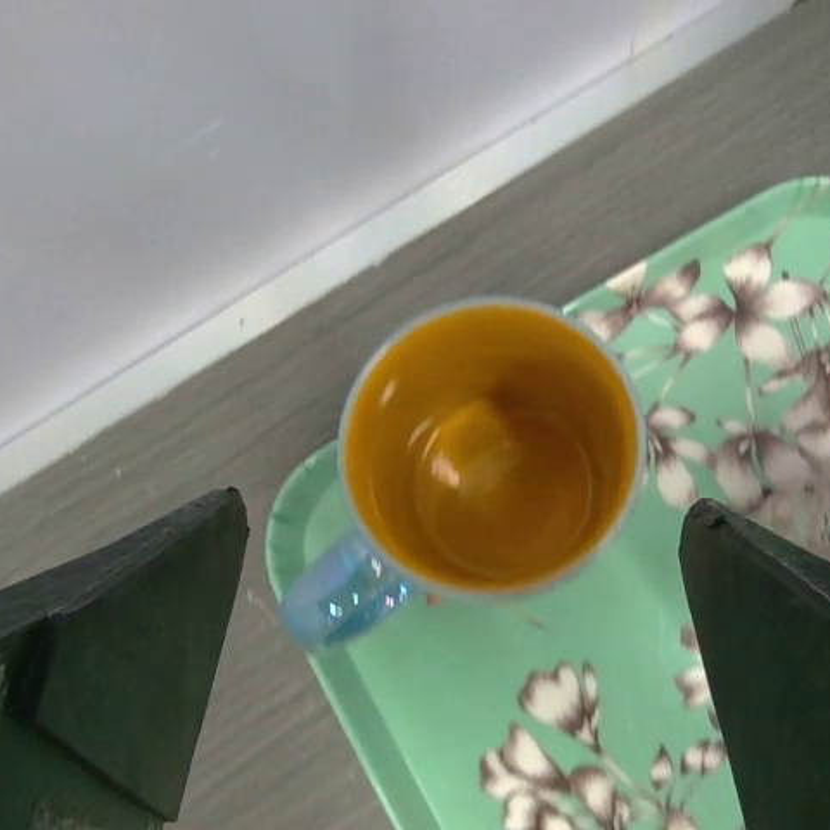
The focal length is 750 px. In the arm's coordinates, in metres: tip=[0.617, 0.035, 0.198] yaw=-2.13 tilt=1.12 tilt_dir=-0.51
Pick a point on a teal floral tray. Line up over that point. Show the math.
Teal floral tray: at (804, 338)
Spot straight below the gripper: (500, 565)
Gap right in the image: about 0.131 m
Gap up in the image: about 0.095 m
Image right, in the arm's axes = (cos(yaw), sin(yaw)) = (cos(-2.13), sin(-2.13)) = (-0.531, -0.848)
Image up, in the arm's axes = (-sin(yaw), cos(yaw)) = (0.848, -0.531)
Move = gap right * image right + gap up * image up = 0.131 * (-0.531, -0.848) + 0.095 * (0.848, -0.531) = (0.011, -0.162) m
New position = tip + move = (0.617, 0.035) + (0.011, -0.162) = (0.628, -0.127) m
Distance to move = sqrt(0.011^2 + (-0.162)^2) = 0.162 m
Lined up before moving (within 0.02 m)? 0.162 >= 0.02, so no
